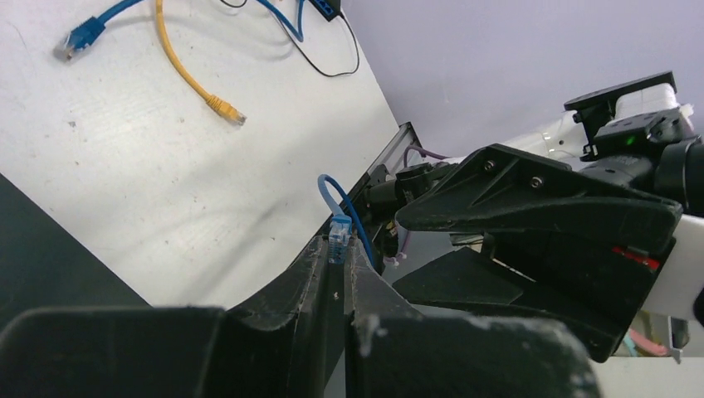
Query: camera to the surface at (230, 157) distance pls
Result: 38.8 cm from the camera.
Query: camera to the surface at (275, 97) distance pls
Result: 47.2 cm from the camera.
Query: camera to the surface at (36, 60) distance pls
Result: 26.3 cm from the camera.
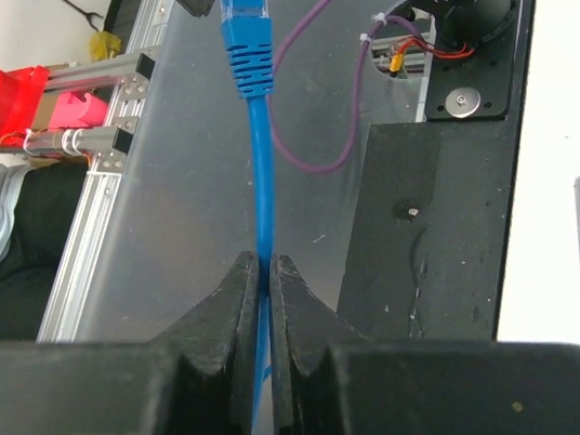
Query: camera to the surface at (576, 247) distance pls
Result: 35.0 cm from the camera.
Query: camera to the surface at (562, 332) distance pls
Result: 34.1 cm from the camera.
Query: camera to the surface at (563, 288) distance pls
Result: 34.8 cm from the camera.
